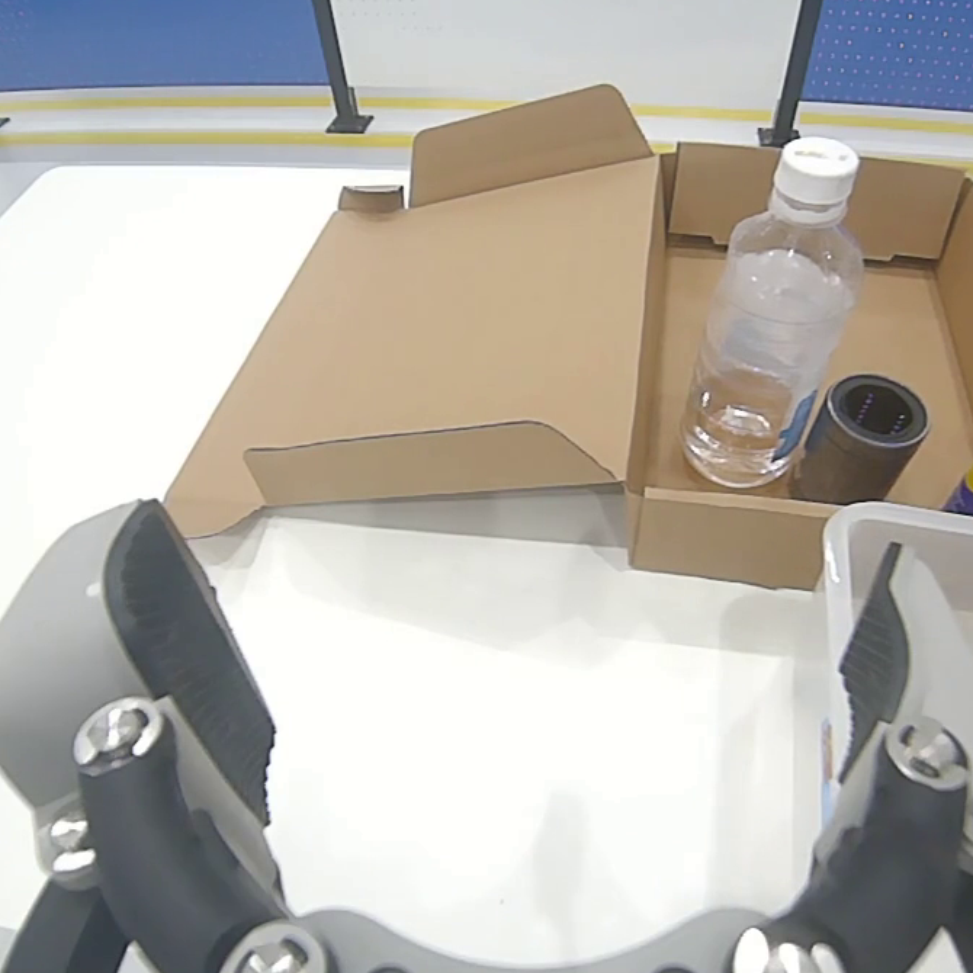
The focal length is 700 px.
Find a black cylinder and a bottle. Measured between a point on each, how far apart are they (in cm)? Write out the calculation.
Black cylinder: pixel (870, 424), depth: about 35.8 cm
Bottle: pixel (793, 259), depth: about 28.9 cm
Offset in the image plane: about 9.0 cm
Depth offset = 35.8 - 28.9 = 6.9 cm
Distance = sqrt(offset in the image plane^2 + depth offset^2) = sqrt(9.0^2 + 6.9^2) = 11.3 cm
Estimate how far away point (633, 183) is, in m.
0.484
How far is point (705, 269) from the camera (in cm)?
51.9
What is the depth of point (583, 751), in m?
0.316
